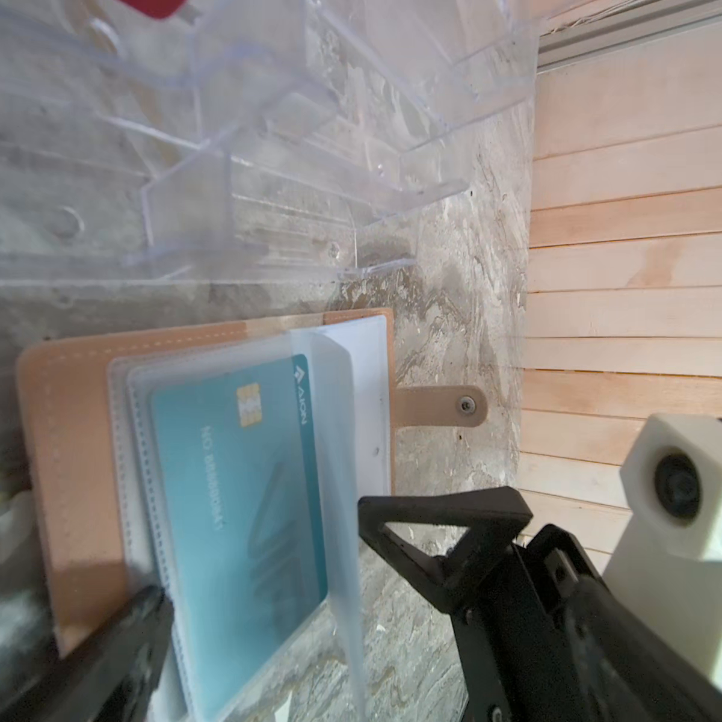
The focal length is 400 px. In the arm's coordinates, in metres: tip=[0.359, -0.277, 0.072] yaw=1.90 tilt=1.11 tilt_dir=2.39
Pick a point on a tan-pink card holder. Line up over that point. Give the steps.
Tan-pink card holder: pixel (75, 437)
Going straight down, the gripper lands at: (243, 556)
Offset right in the image ≈ -0.041 m
Offset up in the image ≈ 0.039 m
Image right, in the arm's axes = (cos(yaw), sin(yaw)) = (cos(1.90), sin(1.90)) = (-0.323, 0.946)
Image up, in the arm's axes = (-sin(yaw), cos(yaw)) = (-0.946, -0.323)
Move = offset right × image right + offset up × image up = -0.041 × (-0.323, 0.946) + 0.039 × (-0.946, -0.323) = (-0.024, -0.051) m
New position = tip + move = (0.359, -0.277) + (-0.024, -0.051) = (0.335, -0.328) m
Distance to move = √((-0.024)² + (-0.051)²) = 0.056 m
Lined up to begin with (within 0.02 m)? 0.056 ≥ 0.02, so no
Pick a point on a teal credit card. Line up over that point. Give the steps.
Teal credit card: pixel (237, 500)
Going straight down, the gripper lands at: (243, 556)
Offset right in the image ≈ -0.002 m
Offset up in the image ≈ 0.016 m
Image right, in the arm's axes = (cos(yaw), sin(yaw)) = (cos(1.90), sin(1.90)) = (-0.323, 0.946)
Image up, in the arm's axes = (-sin(yaw), cos(yaw)) = (-0.946, -0.323)
Move = offset right × image right + offset up × image up = -0.002 × (-0.323, 0.946) + 0.016 × (-0.946, -0.323) = (-0.014, -0.007) m
New position = tip + move = (0.359, -0.277) + (-0.014, -0.007) = (0.345, -0.284) m
Distance to move = √((-0.014)² + (-0.007)²) = 0.016 m
Lined up to begin with (within 0.02 m)? 0.016 < 0.02, so yes
